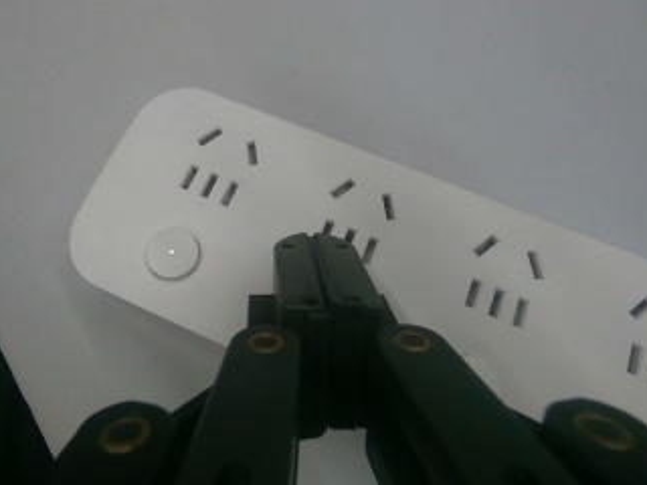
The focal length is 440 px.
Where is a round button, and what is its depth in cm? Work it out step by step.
Position in the image: (170, 251)
Endpoints: (146, 254), (199, 254)
Apparent size = 199 − 146 = 53 px
True size ≈ 1.4 cm
Distance from the camera = focal length × true size / apparent size = 440 × 1.4 / 53 = 11.6 cm
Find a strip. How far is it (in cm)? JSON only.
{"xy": [401, 225], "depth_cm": 12.3}
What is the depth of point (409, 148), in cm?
16.4
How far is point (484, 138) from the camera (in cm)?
16.5
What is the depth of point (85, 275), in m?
0.12
